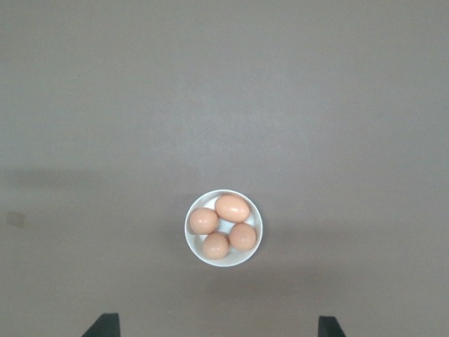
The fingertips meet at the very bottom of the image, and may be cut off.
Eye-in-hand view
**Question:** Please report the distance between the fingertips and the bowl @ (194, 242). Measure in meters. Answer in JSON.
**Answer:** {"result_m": 0.371}

